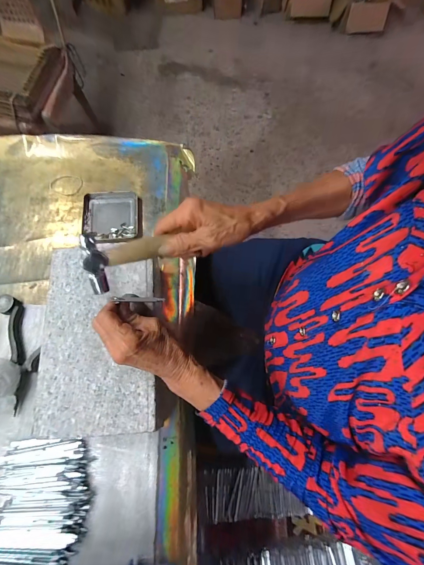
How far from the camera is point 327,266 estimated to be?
28.8 centimetres

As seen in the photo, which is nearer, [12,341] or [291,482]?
[291,482]

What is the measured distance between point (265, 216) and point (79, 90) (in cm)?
121.2

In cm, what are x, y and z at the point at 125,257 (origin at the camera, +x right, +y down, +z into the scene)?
(-9.4, -2.5, 28.0)

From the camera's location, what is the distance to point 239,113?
139.1 cm

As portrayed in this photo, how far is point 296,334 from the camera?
12.73 inches

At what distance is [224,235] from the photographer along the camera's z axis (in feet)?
0.92

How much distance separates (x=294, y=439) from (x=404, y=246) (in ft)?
0.69

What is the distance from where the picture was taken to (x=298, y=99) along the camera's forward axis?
1.39 meters

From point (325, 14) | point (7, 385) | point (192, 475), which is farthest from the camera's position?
point (325, 14)

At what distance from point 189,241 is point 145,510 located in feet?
1.13

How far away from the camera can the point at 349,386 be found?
217mm

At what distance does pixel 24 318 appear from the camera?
0.41 metres

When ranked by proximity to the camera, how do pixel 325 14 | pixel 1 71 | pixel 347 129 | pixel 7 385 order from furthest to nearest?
pixel 325 14, pixel 347 129, pixel 1 71, pixel 7 385

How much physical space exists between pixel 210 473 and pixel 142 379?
354 millimetres

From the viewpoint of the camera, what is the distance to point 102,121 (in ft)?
4.04

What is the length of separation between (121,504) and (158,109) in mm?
1590

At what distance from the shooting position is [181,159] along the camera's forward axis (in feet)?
1.81

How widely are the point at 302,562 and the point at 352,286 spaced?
606mm

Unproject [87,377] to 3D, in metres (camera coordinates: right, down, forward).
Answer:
(-0.150, 0.116, 0.303)

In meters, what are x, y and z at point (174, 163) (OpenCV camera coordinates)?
(-0.077, -0.237, 0.543)

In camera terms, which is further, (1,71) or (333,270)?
(1,71)
